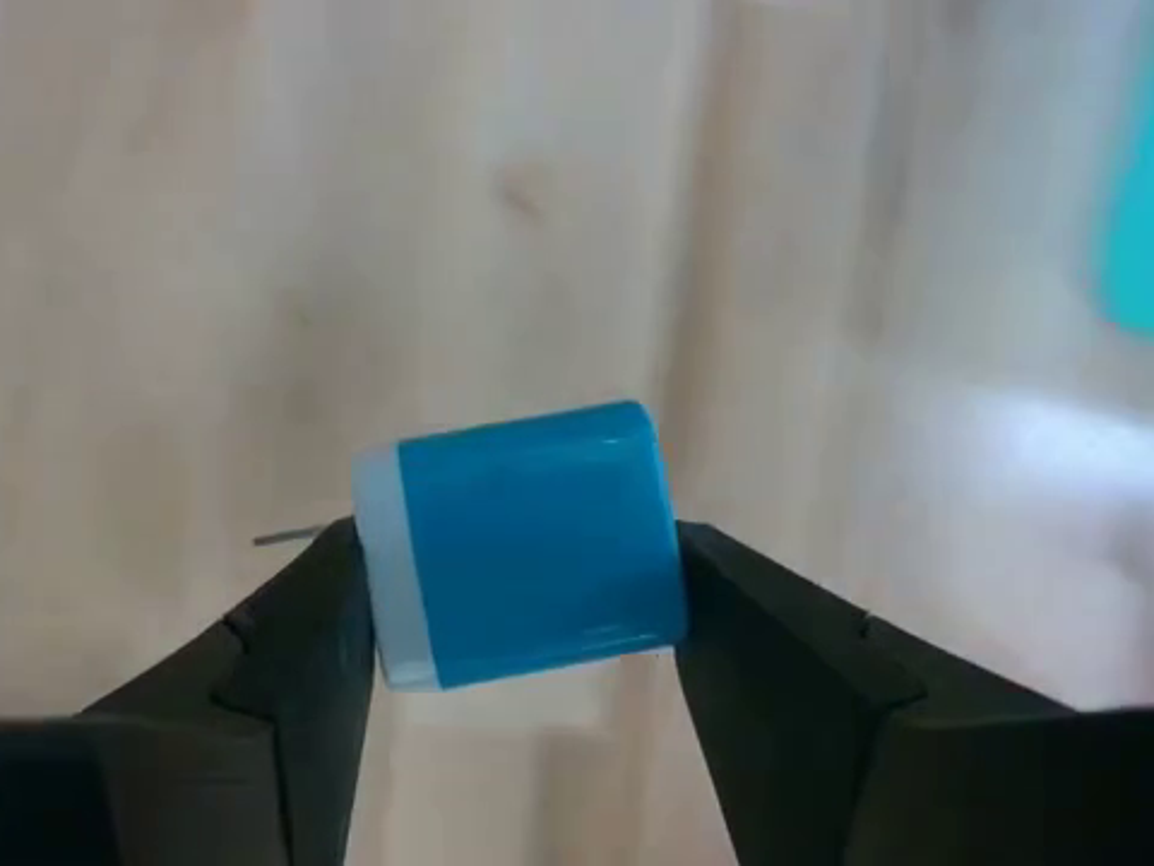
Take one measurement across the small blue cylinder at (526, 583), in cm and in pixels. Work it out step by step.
Physical span ~ 3.0 cm
Edge pixels: (497, 425), (542, 671)
Apparent span = sqrt((542 - 497)**2 + (671 - 425)**2) = 250 px
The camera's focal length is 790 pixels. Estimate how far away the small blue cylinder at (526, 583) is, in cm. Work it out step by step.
Distance from the camera = focal length * physical span / apparent span = 790 * 3.0 / 250 = 9.5 cm
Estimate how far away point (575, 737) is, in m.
0.169
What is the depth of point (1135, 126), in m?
0.176
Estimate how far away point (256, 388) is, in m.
0.150
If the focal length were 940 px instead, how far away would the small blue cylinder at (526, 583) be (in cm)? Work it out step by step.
Distance from the camera = focal length * physical span / apparent span = 940 * 3.0 / 250 = 11.3 cm
